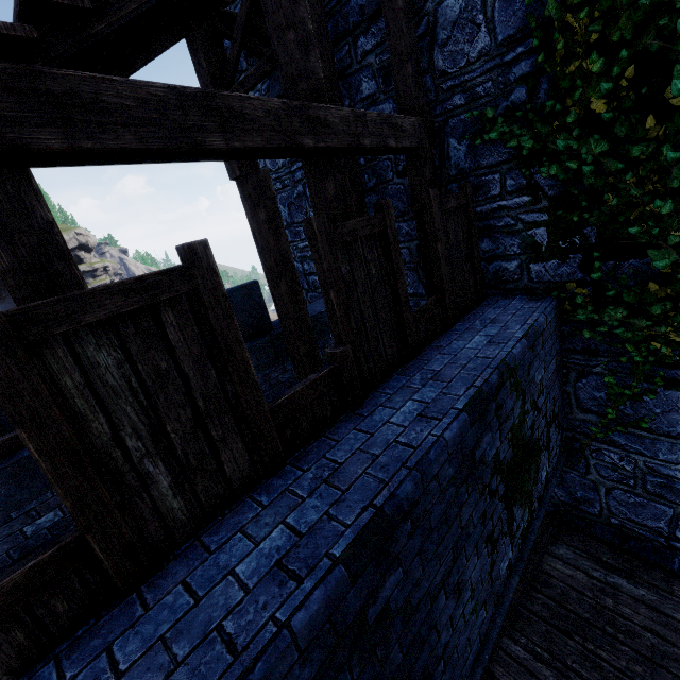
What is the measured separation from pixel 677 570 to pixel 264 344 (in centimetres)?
691

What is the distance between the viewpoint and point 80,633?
1.74m

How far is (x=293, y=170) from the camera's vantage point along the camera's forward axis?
7.54 metres

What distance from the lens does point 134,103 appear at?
1.97 m

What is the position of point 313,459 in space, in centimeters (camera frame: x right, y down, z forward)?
(-20, 91, 259)

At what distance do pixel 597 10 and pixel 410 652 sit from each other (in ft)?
18.7

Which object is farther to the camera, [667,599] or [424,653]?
[667,599]

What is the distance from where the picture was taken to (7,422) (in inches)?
155

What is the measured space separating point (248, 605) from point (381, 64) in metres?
6.61

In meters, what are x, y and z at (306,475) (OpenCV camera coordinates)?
(-0.24, 0.97, 2.45)

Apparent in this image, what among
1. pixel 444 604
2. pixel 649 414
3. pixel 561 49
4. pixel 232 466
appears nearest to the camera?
pixel 232 466

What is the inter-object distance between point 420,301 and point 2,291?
86.5 metres

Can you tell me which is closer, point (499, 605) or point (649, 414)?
point (499, 605)

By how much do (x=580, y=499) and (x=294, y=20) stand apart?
24.6 feet

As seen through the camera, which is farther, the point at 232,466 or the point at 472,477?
the point at 472,477

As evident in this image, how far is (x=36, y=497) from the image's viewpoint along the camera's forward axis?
3.93 m

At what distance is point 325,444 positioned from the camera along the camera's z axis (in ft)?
8.97

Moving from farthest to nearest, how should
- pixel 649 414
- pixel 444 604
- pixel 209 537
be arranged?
pixel 649 414 > pixel 444 604 > pixel 209 537

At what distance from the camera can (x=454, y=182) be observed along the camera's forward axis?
507cm

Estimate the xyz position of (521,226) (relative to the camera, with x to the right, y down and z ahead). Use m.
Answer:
(2.47, -1.55, 4.64)

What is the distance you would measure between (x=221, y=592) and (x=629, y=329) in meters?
5.00

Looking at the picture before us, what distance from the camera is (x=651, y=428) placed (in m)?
4.45

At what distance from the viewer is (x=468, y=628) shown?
3.01m
